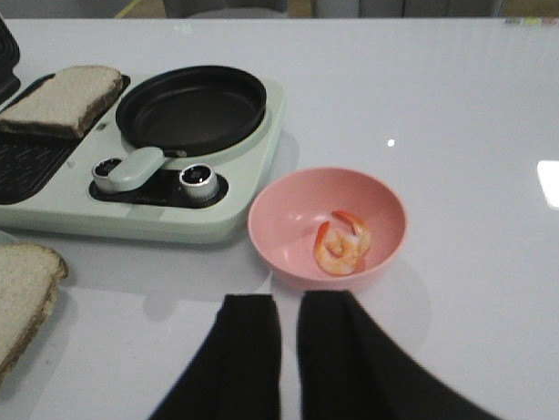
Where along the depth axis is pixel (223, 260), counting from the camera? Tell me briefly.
Seen from the camera, pixel (223, 260) lies at a depth of 0.423 m.
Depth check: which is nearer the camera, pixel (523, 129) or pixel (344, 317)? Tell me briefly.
Between pixel (523, 129) and pixel (344, 317), the one more in the foreground is pixel (344, 317).
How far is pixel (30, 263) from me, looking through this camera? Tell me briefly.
The camera is separated from pixel (30, 263) by 0.392 m.
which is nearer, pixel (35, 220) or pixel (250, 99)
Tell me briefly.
Between pixel (35, 220) and pixel (250, 99), the lens is nearest to pixel (35, 220).
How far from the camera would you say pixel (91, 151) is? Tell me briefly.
Pixel (91, 151) lies at roughly 0.463 m from the camera.
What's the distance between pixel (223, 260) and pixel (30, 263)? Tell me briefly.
The segment joining pixel (223, 260) and pixel (30, 263) has a length of 0.166 m.
